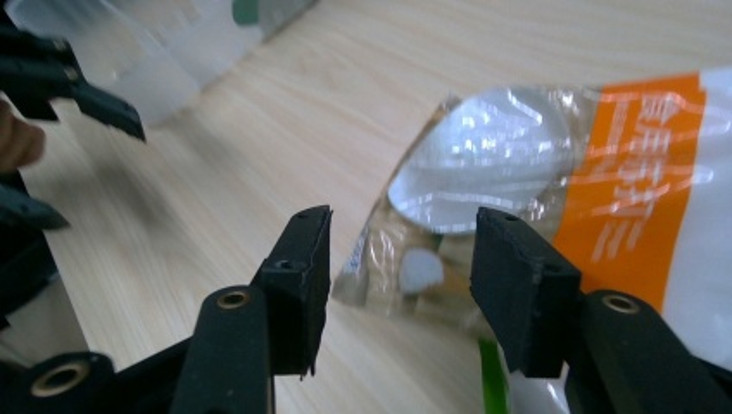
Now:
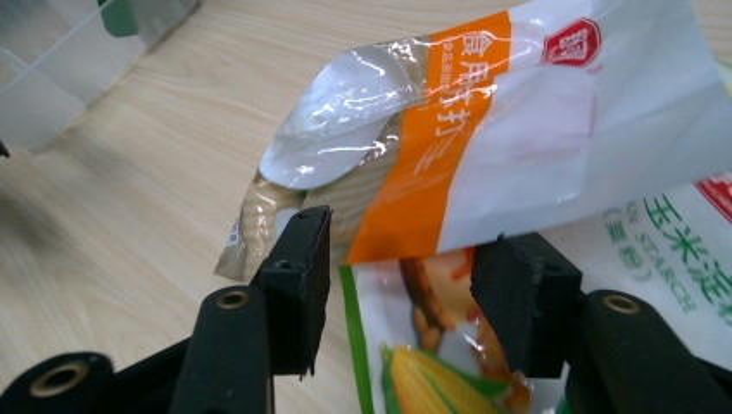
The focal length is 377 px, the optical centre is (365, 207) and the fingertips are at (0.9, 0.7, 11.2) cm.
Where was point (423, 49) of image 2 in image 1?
[591, 103]
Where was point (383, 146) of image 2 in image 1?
[542, 208]
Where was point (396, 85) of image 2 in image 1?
[552, 135]
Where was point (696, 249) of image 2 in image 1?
out of view
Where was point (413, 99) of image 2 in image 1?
[571, 155]
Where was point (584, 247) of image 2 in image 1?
out of view
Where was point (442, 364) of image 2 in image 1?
out of view
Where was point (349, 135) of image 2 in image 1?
[498, 184]
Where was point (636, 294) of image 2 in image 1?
out of view
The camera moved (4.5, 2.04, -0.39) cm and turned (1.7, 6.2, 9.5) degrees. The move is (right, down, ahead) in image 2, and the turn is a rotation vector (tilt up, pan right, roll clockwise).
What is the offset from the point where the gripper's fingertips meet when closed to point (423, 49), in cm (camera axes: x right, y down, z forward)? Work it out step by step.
Same point in image 1: (591, 103)
Lens distortion: small
Corrected for the turn = (591, 103) rotated by (-1.7, -6.2, -9.5) degrees = (520, 90)
Disparity in x = 520 − 423 = 97 px
Pixels from centre = 520 − 365 = 155 px
Depth = (focal length × move right − pixels from centre × move ahead) / disparity = (377 × 4.5 − 155 × (-0.39)) / 97 = (1696.5 − (-60.45)) / 97 = 1756.95 / 97 = 18.1 cm
Right of the camera = (x − centre x) × depth / focal length = (423 − 365) × 18.1 / 377 = 2.8 cm
Down from the camera = (y − centre y) × depth / focal length = (49 − 207) × 18.1 / 377 = -7.6 cm
Offset = (right, down, depth) − fingertips = (2.8, -7.6, 18.1) − (0.9, 0.7, 11.2) = (1.9, -8.3, 6.9) cm
Would the fingertips close on that exact spot? no
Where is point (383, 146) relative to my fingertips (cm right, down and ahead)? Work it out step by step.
Same point in image 1: (542, 208)
Lens distortion: small
Corrected for the turn = (542, 208) rotated by (-1.7, -6.2, -9.5) degrees = (493, 194)
Disparity in x = 493 − 383 = 110 px
Pixels from centre = 493 − 365 = 128 px
Depth = (focal length × move right − pixels from centre × move ahead) / disparity = (377 × 4.5 − 128 × (-0.39)) / 110 = (1696.5 − (-49.92)) / 110 = 1746.42 / 110 = 15.9 cm
Right of the camera = (x − centre x) × depth / focal length = (383 − 365) × 15.9 / 377 = 0.8 cm
Down from the camera = (y − centre y) × depth / focal length = (146 − 207) × 15.9 / 377 = -2.6 cm
Offset = (right, down, depth) − fingertips = (0.8, -2.6, 15.9) − (0.9, 0.7, 11.2) = (-0.1, -3.3, 4.7) cm
Would the fingertips close on that exact spot? no
